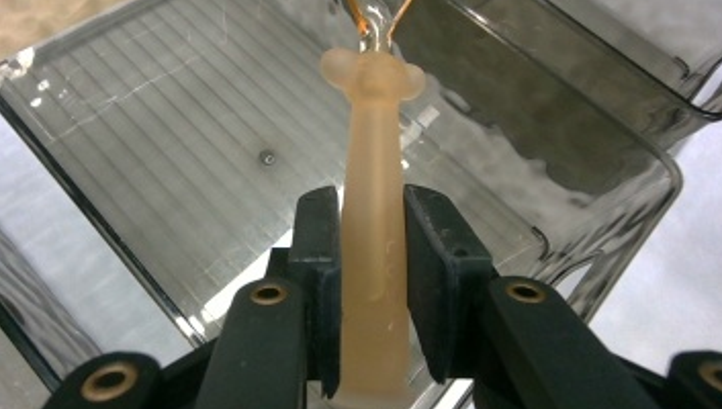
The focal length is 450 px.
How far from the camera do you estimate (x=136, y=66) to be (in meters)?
0.222

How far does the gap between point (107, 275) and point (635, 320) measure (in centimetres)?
24.0

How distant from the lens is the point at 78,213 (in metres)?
0.186

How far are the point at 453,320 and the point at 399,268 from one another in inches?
0.74

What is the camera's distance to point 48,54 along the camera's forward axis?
21.5 cm

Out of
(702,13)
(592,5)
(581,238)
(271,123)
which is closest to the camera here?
(581,238)

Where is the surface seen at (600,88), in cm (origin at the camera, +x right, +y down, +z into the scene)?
(9.8, -4.8, 18.8)

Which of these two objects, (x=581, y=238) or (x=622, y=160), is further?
(x=581, y=238)

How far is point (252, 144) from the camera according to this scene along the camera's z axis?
21.6cm

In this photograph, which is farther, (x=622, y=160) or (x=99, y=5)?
(x=99, y=5)

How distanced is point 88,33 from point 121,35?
0.65 inches

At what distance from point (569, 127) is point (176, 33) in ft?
0.665

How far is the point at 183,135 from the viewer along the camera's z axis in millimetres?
210

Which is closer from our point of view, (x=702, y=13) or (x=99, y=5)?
(x=99, y=5)

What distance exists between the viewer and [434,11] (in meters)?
0.184

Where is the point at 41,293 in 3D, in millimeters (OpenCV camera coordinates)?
(-119, 33, 158)

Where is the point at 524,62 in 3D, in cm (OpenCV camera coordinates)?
(6.2, -5.4, 17.1)

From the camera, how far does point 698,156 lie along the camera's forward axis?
27.4 centimetres

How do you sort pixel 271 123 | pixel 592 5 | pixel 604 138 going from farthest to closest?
pixel 592 5 → pixel 271 123 → pixel 604 138

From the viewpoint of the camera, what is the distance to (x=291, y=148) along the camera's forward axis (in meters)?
0.220

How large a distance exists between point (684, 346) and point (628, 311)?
2.8 cm

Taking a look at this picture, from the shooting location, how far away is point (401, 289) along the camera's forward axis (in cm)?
8.7

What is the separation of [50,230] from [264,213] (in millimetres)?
91
